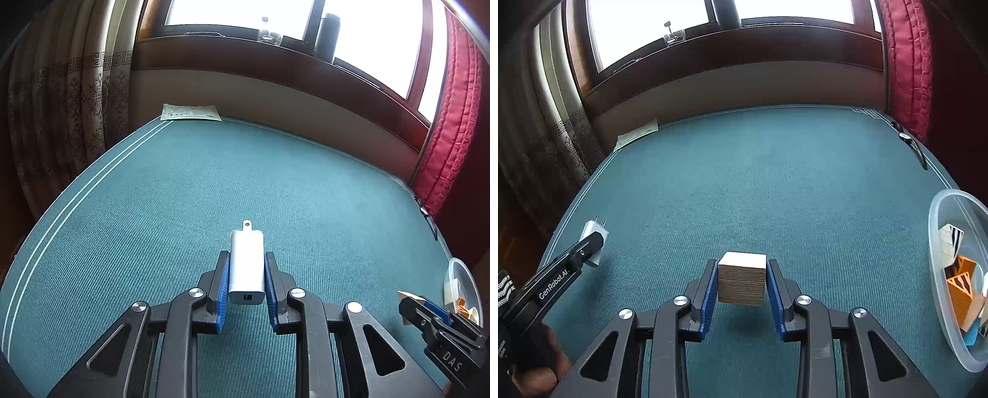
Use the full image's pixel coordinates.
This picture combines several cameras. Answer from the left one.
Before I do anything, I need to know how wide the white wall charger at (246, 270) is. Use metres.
0.021 metres

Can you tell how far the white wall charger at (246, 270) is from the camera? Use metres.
0.105 metres

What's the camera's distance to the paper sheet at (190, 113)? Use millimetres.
410 millimetres

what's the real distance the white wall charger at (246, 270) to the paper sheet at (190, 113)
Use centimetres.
42.9 centimetres

